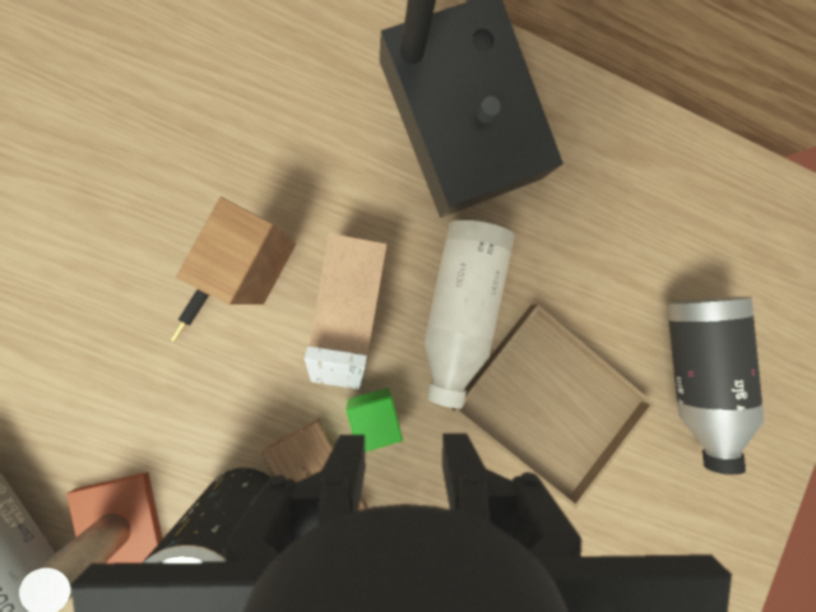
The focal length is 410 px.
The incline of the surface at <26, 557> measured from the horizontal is 72°.
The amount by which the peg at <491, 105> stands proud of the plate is 1.4 cm.
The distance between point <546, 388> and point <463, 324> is 11.9 cm.
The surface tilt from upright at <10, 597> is 55°.
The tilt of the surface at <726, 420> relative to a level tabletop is 33°.
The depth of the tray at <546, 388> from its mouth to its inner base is 1.3 cm.
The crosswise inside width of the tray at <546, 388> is 11.2 cm.
